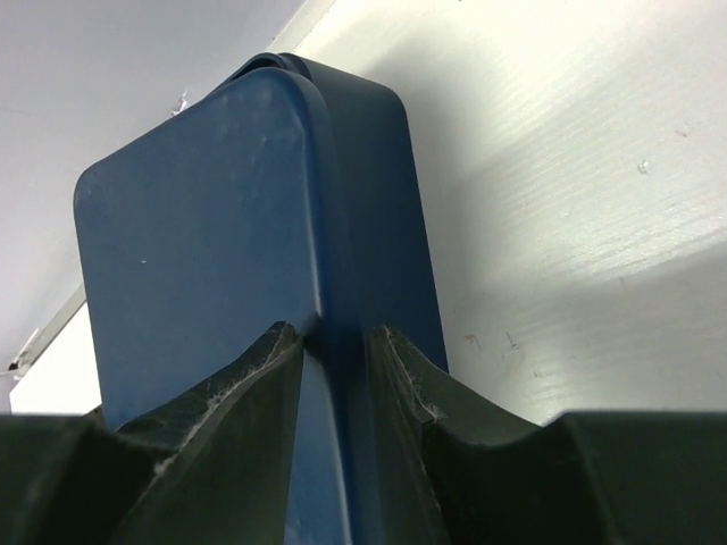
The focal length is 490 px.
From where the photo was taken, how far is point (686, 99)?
0.456 feet

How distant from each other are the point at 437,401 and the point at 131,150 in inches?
7.18

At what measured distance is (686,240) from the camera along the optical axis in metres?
0.14

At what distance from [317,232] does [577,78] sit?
3.79 inches

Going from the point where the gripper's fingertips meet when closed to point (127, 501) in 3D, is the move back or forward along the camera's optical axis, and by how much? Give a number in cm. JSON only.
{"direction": "back", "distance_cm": 11.0}

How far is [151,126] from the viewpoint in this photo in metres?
0.34

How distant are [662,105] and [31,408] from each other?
0.80 m

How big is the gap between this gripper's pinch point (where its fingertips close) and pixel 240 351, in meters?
0.04

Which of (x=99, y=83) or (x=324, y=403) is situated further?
(x=99, y=83)

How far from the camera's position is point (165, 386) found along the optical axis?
0.684ft

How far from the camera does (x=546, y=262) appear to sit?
167 mm

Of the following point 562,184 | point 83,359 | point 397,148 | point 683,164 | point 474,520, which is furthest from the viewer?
point 83,359

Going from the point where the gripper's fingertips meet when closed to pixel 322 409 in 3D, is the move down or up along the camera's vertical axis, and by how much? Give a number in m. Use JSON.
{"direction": "down", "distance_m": 0.023}

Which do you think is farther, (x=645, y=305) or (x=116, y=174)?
(x=116, y=174)

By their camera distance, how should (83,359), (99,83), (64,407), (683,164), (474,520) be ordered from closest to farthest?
1. (474,520)
2. (683,164)
3. (99,83)
4. (83,359)
5. (64,407)

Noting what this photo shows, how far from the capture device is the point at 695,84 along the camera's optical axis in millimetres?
137

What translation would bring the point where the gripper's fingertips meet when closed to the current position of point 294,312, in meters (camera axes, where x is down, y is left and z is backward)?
(-0.005, 0.012, -0.006)

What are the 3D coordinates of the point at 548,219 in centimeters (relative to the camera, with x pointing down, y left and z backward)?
(-1.8, -6.1, -16.7)

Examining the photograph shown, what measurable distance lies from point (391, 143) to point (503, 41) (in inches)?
2.08

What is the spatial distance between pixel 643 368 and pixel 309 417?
10.1 cm

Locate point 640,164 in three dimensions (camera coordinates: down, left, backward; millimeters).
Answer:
(-32, -81, -147)

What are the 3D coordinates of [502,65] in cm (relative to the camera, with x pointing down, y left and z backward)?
(-7.4, -4.9, -17.7)

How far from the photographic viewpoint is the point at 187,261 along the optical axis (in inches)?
7.43

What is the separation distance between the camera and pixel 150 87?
0.31 meters

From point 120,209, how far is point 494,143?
162 mm

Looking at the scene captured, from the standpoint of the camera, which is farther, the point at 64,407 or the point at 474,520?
the point at 64,407

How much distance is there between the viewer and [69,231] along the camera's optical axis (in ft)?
1.47
